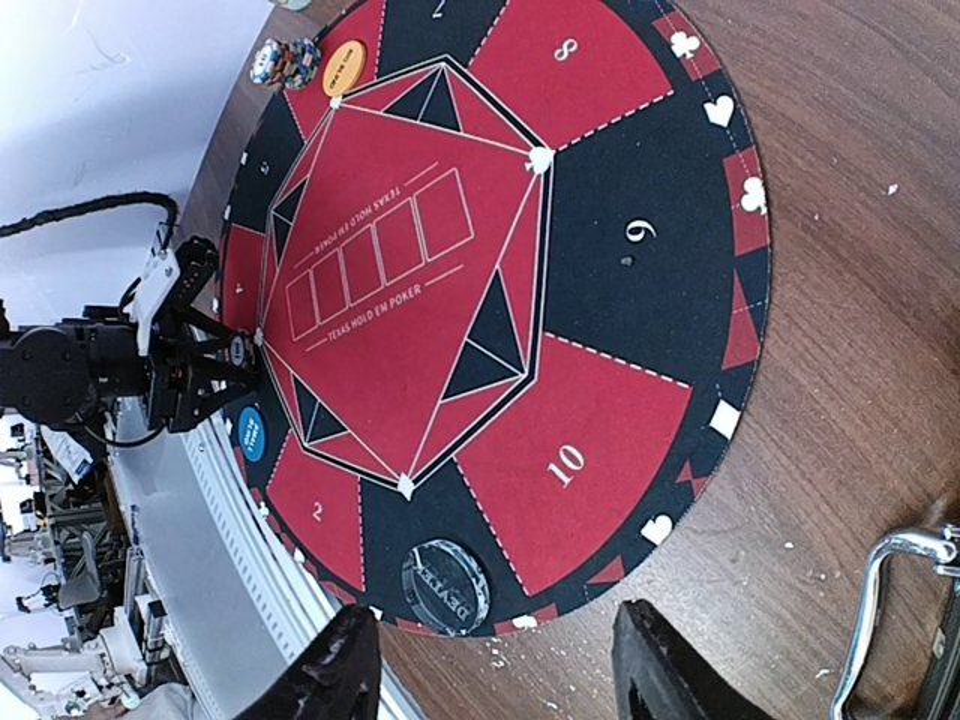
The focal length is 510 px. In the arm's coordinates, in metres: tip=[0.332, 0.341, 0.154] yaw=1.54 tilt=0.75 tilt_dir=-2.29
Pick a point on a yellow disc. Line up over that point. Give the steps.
Yellow disc: at (348, 60)
Where the gripper would land: (681, 490)
Gap right in the image ≈ -0.222 m
Gap up in the image ≈ 0.295 m
Image right, in the arm's axes = (cos(yaw), sin(yaw)) = (cos(1.54), sin(1.54)) = (0.031, 1.000)
Image up, in the arm's axes = (-sin(yaw), cos(yaw)) = (-1.000, 0.031)
Move = gap right · image right + gap up · image up = -0.222 · (0.031, 1.000) + 0.295 · (-1.000, 0.031) = (-0.302, -0.213) m
New position = tip + move = (0.332, 0.341) + (-0.302, -0.213) = (0.030, 0.128) m
Length of the move = √((-0.302)² + (-0.213)²) = 0.370 m
Lined up to begin with (within 0.02 m)? 0.370 ≥ 0.02, so no
